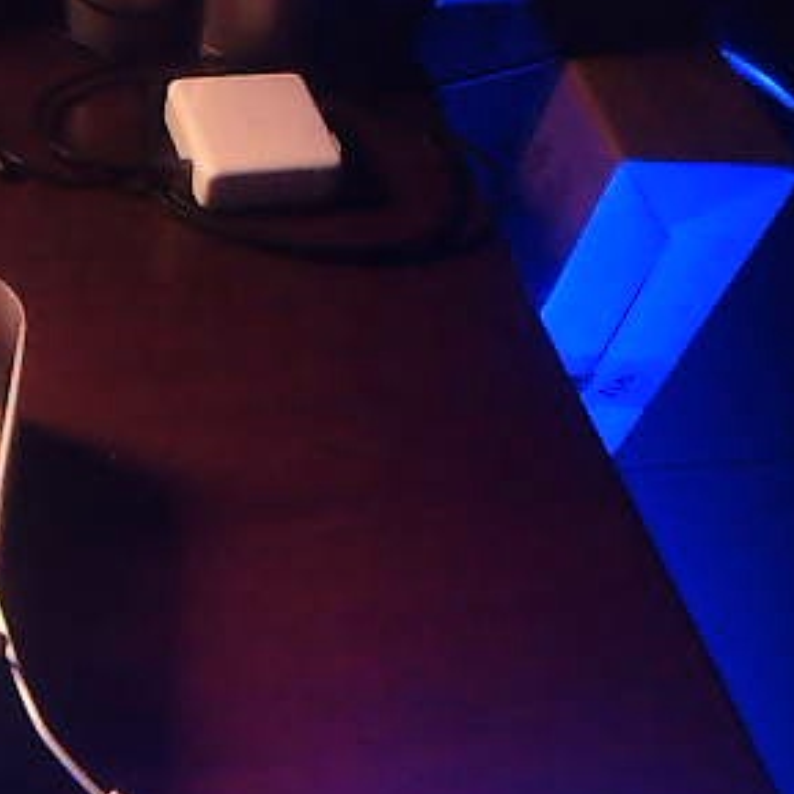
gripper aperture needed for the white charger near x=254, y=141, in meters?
About 0.086 meters.
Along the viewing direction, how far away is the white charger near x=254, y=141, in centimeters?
About 65.5 centimeters.
